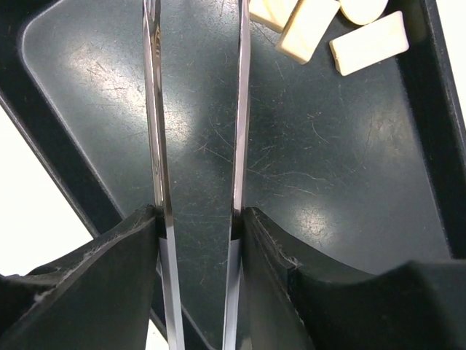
How close are the fingertips to the black tray at (362, 181), distance-wise? Roughly is fine.
Around 13 centimetres, I'd say.
